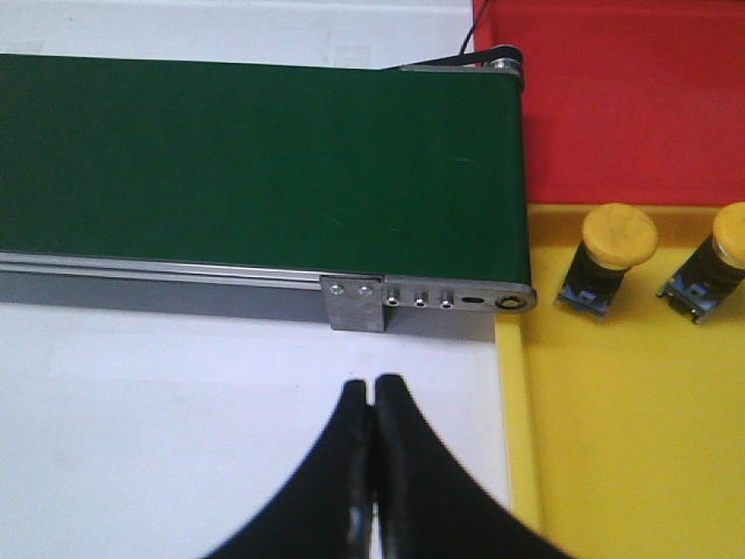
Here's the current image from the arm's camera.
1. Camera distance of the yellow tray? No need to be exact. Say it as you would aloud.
three hundred thirty-one millimetres
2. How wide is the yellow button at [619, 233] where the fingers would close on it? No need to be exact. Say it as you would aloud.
thirty-seven millimetres
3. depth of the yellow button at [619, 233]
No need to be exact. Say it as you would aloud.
three hundred millimetres
